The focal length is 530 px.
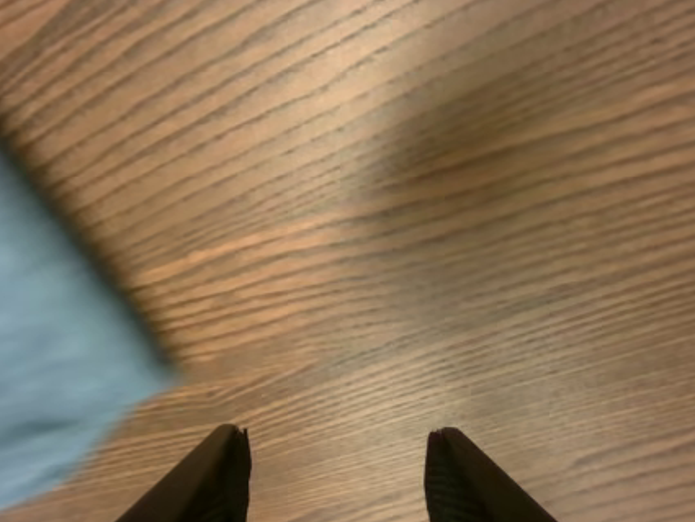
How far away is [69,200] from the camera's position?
0.250 metres

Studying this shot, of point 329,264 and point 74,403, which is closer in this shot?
point 329,264

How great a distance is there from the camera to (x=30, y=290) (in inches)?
10.64

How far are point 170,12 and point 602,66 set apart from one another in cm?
17.3

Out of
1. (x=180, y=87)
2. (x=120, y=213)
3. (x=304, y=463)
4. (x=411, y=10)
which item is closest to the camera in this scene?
(x=411, y=10)

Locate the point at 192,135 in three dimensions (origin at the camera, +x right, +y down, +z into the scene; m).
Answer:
(-0.068, -0.055, 0.232)

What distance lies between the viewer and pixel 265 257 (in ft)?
0.816

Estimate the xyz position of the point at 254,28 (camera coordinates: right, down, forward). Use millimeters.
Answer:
(-38, -94, 213)

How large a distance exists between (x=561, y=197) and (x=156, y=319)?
200mm

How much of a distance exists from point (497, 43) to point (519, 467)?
0.204m

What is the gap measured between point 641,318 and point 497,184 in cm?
9.0

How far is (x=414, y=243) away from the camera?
0.238 meters

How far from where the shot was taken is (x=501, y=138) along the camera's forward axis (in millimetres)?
218

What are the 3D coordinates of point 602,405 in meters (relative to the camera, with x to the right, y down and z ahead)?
(0.122, 0.069, 0.256)

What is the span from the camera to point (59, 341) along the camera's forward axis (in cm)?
28.0

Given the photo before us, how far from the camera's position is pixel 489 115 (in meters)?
0.215

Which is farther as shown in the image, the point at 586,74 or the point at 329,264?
the point at 329,264

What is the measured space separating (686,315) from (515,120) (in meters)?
0.116

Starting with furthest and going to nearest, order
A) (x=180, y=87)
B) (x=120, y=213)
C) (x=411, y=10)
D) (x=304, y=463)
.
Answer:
1. (x=304, y=463)
2. (x=120, y=213)
3. (x=180, y=87)
4. (x=411, y=10)

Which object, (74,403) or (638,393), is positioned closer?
(638,393)

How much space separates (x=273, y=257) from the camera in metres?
0.248

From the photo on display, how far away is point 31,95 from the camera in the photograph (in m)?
0.234

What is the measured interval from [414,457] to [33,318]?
215 millimetres
